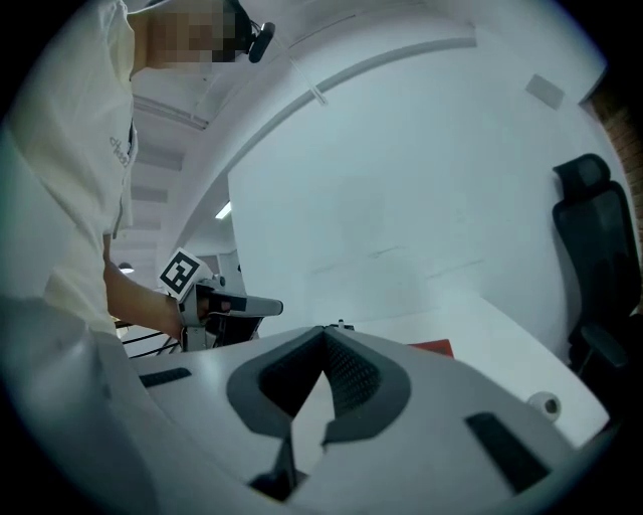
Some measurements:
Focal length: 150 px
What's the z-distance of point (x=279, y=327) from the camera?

36.3 inches

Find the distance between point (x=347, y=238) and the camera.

26.7 inches

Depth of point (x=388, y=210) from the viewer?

23.0 inches

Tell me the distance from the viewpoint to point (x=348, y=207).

26.1 inches

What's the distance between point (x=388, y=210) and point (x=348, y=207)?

7.0 inches

